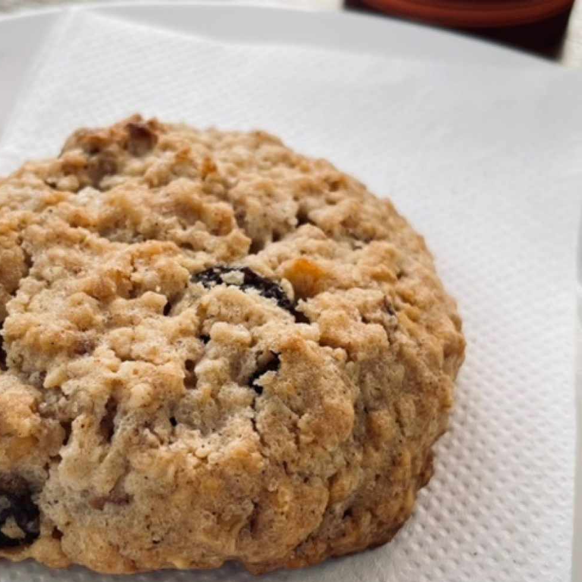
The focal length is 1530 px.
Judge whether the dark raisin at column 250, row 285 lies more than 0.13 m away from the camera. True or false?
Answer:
true
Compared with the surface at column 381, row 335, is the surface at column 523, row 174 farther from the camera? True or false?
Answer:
true
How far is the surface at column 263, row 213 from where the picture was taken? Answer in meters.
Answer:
0.200
